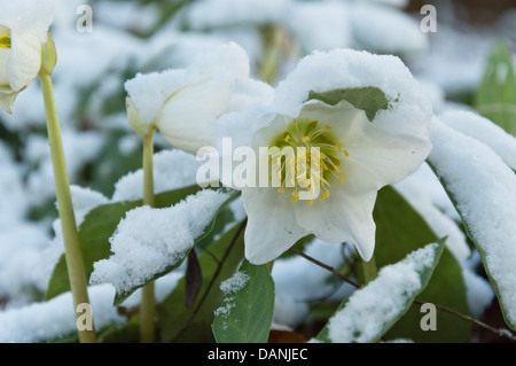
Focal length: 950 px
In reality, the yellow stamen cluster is 28 mm wide.
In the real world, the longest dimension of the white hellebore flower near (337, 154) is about 78 mm.
